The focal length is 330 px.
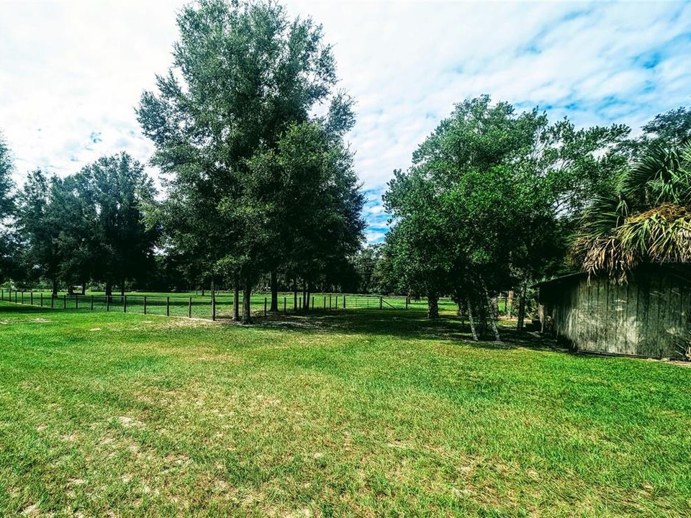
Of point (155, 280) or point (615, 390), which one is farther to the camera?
point (155, 280)

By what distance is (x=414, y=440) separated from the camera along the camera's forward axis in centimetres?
355

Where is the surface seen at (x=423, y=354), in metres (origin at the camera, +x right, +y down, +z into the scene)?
(2.03, 2.47, 8.43)

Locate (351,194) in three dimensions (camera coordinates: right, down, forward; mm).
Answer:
(412, -4273, 21577)

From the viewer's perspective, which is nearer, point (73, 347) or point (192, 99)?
point (73, 347)

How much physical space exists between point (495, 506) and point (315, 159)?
11.9 metres

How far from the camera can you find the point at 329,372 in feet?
21.3

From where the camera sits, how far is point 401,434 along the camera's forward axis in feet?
12.1

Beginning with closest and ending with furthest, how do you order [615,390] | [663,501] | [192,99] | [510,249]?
[663,501] < [615,390] < [510,249] < [192,99]

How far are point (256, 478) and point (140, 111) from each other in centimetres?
1682

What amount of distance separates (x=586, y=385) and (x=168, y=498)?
648 cm

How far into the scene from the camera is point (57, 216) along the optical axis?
3270 centimetres

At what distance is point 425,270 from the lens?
10.4 meters

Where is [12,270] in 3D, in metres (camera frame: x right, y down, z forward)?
(-29.69, 1.06, 29.12)

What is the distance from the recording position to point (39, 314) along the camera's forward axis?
1743 cm

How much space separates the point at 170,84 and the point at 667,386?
19.5 m

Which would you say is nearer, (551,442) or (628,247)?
(551,442)

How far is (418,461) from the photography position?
123 inches

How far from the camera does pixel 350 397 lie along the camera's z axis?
4.96 m

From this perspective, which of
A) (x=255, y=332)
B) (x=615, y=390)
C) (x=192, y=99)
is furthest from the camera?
(x=192, y=99)

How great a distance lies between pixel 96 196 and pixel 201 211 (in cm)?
2786

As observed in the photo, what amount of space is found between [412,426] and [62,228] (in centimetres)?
4153

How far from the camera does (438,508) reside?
248cm
